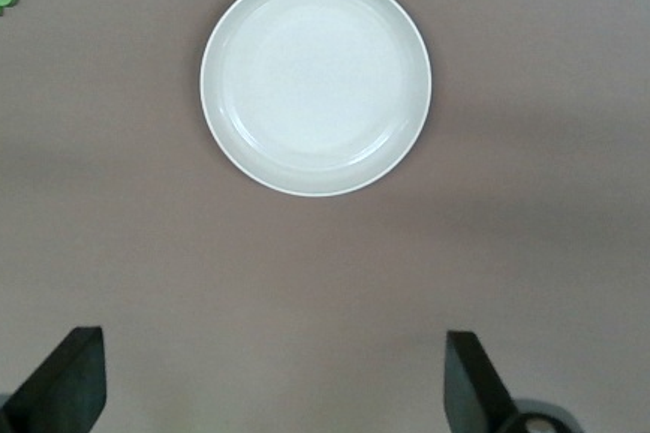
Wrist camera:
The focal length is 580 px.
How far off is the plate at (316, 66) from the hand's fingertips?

The plate at (316, 66) is 36.9 centimetres away.

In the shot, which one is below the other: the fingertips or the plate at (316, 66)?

The fingertips appear below the plate at (316, 66) in the shot.

